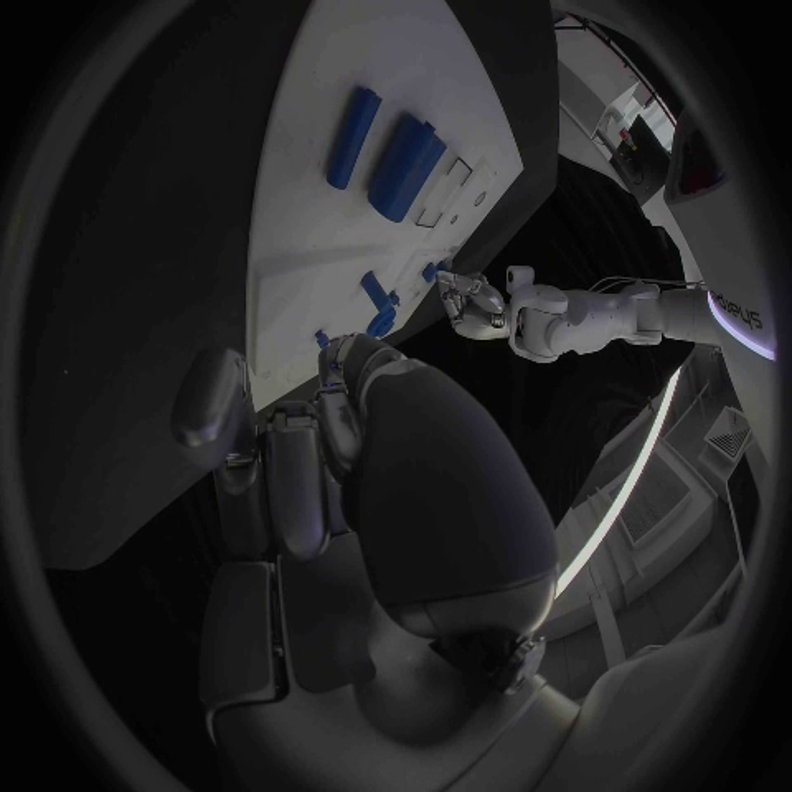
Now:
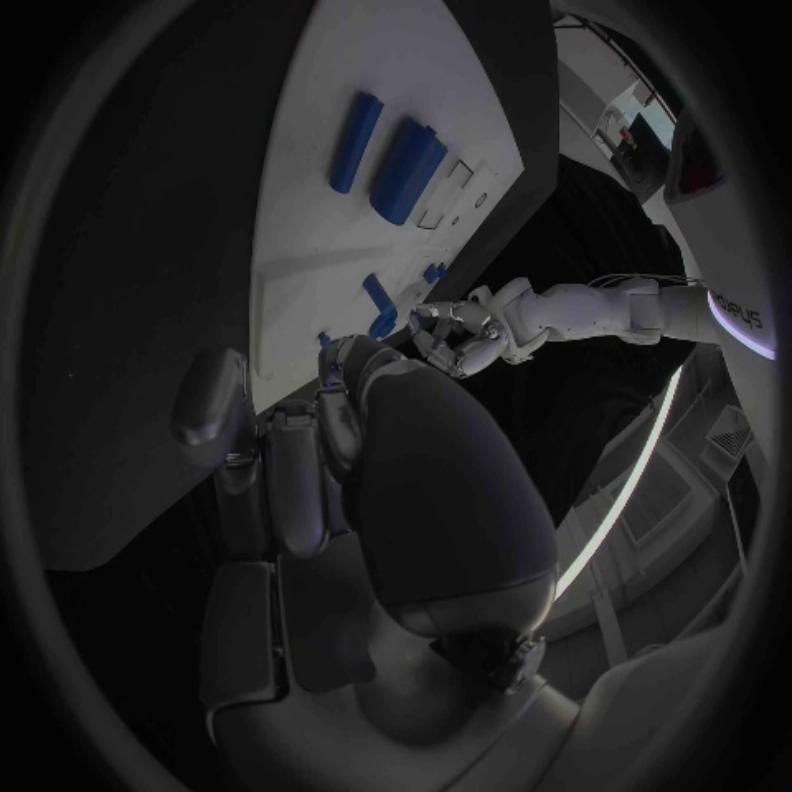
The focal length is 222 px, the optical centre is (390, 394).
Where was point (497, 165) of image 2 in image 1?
[496, 164]
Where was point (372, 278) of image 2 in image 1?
[370, 276]
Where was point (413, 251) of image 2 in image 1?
[411, 250]
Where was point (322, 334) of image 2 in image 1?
[319, 332]
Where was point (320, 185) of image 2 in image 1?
[318, 181]
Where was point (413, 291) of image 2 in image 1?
[411, 290]
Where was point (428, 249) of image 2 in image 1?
[426, 248]
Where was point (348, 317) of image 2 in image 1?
[346, 315]
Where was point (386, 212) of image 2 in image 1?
[385, 209]
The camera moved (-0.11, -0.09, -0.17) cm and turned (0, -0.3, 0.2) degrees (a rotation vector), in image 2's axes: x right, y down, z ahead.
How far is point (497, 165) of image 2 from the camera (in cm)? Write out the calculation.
In image 1: (496, 164)
Lens distortion: too large to triangulate
Estimated depth ≈ 20.9 cm
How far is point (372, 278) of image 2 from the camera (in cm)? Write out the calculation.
In image 1: (370, 276)
Lens distortion: too large to triangulate
Estimated depth ≈ 21.9 cm
